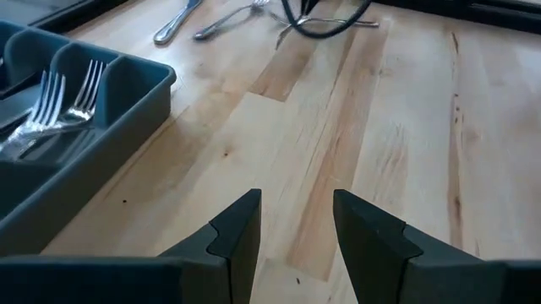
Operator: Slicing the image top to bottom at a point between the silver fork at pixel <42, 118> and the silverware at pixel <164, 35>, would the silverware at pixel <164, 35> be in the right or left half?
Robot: right
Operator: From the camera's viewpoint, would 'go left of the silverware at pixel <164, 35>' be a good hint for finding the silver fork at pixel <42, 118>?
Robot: yes
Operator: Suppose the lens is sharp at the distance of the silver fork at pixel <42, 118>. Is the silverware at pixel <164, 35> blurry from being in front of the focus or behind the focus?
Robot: behind the focus
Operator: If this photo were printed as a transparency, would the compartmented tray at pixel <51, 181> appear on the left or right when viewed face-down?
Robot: right
